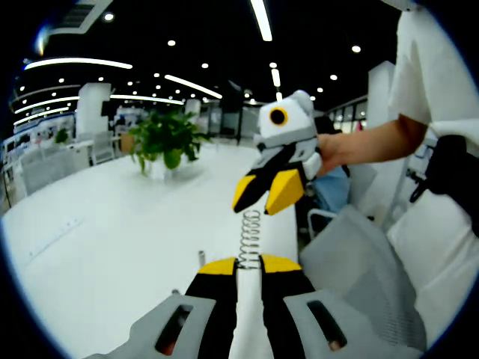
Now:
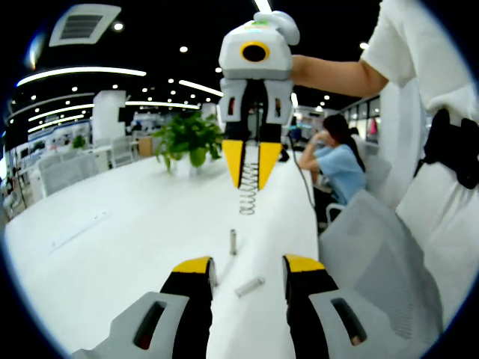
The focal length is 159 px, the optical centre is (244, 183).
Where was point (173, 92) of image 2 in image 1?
[158, 86]
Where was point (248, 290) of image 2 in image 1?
hidden
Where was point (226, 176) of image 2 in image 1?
[202, 180]
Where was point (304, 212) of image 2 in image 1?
[284, 222]
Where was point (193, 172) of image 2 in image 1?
[168, 174]
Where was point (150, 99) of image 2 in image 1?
[134, 93]
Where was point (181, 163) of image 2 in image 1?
[155, 164]
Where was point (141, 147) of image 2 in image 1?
[123, 143]
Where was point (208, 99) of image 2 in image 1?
[193, 95]
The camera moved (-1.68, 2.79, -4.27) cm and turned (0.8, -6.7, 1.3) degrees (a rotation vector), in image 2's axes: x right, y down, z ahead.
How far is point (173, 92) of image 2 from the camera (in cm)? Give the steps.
Match in image 1: (158, 86)
Lens distortion: too large to triangulate
Depth by eye ≈ 498.7 cm
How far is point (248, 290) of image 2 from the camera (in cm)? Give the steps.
Match in image 1: hidden, so can't triangulate
Depth by eye ≈ 21.7 cm
